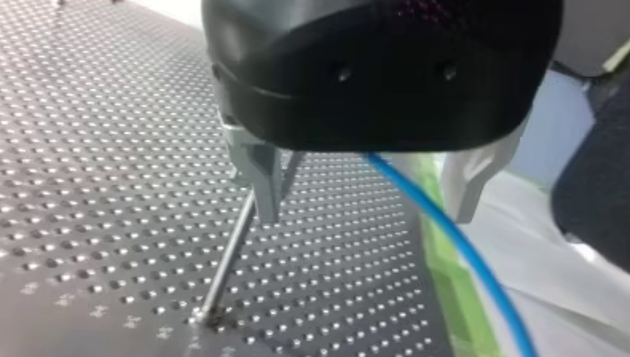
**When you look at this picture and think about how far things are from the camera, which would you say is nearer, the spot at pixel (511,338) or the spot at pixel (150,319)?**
the spot at pixel (150,319)

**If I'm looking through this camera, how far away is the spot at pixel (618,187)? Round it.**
approx. 77 centimeters

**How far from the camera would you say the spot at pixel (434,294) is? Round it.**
approx. 45 centimeters

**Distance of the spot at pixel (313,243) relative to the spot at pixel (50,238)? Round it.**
approx. 21 centimeters

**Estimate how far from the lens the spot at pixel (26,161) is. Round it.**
approx. 38 centimeters

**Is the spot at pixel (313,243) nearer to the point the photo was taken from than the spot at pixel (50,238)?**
no

